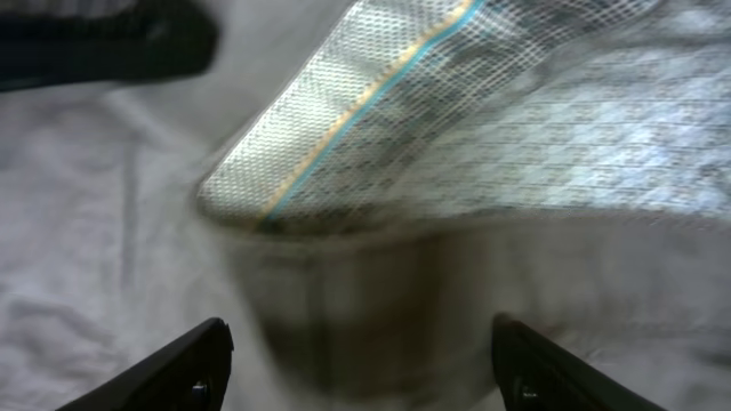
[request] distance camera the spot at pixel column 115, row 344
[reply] 6.4 in
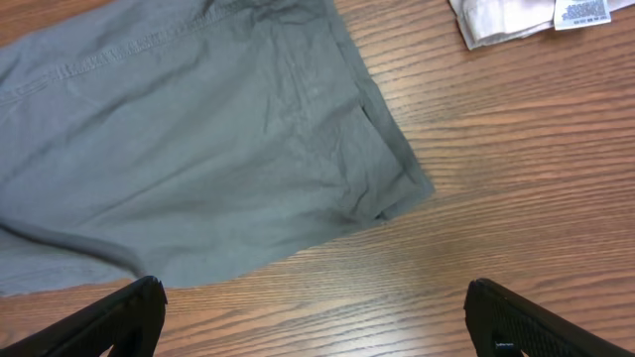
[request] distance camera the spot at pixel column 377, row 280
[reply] 12.6 in
